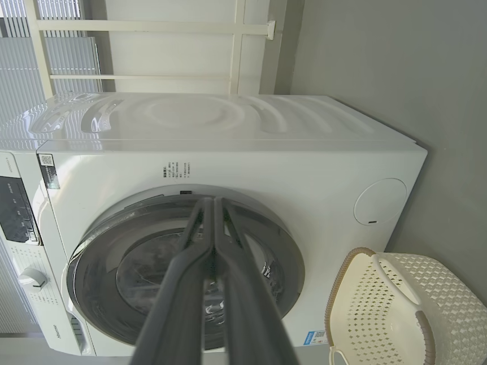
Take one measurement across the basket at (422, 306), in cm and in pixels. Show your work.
True size: about 26.9 cm
Edge pixels: (327, 306), (484, 306)
Apparent size = 484 - 327 = 157 px
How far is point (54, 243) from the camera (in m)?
0.488
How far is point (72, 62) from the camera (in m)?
1.088
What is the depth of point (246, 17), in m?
1.092
